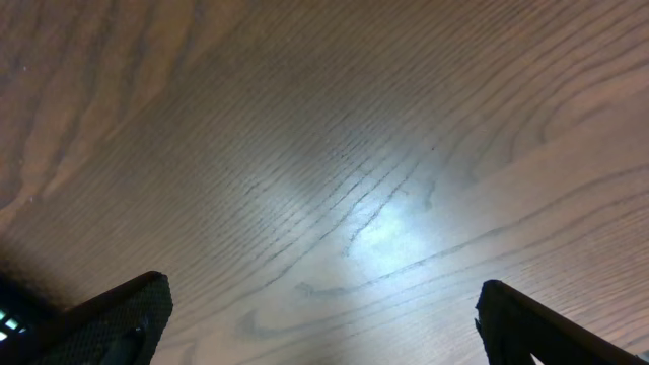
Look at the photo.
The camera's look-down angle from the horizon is 63 deg.
